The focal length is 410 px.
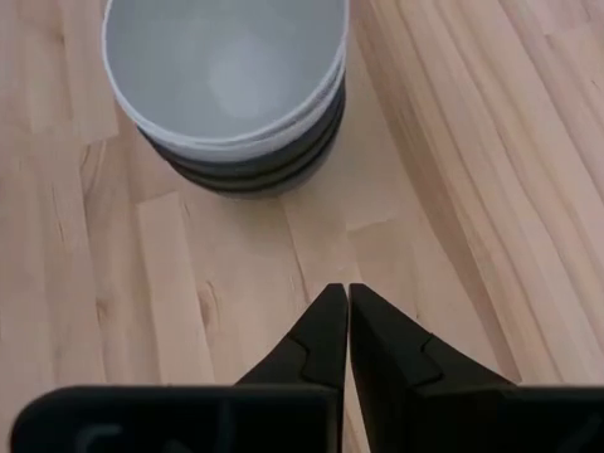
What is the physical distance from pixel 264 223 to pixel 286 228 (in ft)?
0.065

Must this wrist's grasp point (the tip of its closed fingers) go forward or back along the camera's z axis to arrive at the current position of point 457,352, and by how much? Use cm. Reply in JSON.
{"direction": "back", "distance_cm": 4.1}

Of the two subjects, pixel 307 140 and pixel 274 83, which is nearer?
pixel 307 140

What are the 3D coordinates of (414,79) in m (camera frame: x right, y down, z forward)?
(0.107, -0.139, 0.384)

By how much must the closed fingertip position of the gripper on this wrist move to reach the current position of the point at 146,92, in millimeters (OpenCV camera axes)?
(-109, -102, 144)

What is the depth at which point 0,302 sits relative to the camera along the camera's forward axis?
0.372m

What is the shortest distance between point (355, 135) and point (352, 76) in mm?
65

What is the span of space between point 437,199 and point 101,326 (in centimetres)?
30.9

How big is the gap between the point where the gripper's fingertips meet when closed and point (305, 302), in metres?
0.232

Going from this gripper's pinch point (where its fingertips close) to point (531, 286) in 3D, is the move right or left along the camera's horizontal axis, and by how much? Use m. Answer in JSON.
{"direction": "right", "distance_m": 0.169}

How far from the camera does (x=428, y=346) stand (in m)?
0.070

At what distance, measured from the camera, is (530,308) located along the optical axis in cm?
31.2

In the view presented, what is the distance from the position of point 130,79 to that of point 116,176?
175 mm

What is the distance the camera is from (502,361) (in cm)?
30.4

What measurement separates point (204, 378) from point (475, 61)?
1.228ft

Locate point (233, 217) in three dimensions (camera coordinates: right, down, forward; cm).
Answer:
(-6.1, -0.8, 36.7)

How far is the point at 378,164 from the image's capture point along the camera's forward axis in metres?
0.364

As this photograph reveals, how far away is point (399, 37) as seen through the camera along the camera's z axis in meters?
0.401

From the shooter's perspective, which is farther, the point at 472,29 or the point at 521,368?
the point at 472,29

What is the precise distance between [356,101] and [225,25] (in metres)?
0.145

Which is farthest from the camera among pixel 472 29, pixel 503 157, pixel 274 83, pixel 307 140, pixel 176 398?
pixel 472 29

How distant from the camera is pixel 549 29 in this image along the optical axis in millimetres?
383

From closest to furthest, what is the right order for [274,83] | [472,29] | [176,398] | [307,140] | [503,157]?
[176,398]
[307,140]
[274,83]
[503,157]
[472,29]

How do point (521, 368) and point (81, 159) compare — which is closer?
point (521, 368)

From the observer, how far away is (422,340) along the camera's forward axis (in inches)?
2.85

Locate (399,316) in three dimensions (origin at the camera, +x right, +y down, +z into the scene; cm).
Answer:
(2.0, 1.8, 8.3)

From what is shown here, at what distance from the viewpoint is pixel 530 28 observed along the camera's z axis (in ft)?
1.266
